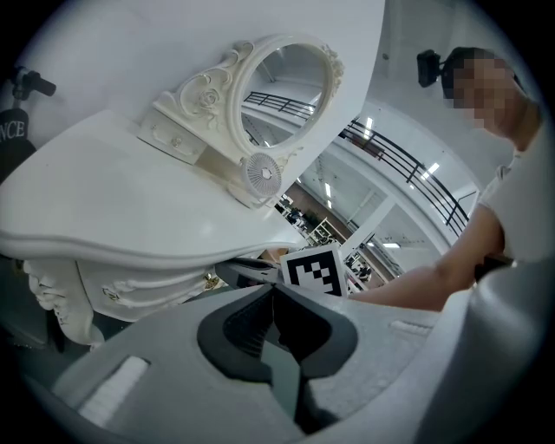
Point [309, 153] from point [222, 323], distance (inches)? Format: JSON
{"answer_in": 39.3}
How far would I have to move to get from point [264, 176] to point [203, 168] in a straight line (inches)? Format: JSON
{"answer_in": 8.0}
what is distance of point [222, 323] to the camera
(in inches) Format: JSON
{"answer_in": 2.1}
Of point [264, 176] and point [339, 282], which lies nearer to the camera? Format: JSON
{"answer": "point [339, 282]"}
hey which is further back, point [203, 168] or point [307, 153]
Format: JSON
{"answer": "point [307, 153]"}
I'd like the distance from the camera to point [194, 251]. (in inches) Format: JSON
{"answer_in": 5.2}
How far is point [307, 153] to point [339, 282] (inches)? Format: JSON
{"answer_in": 36.0}
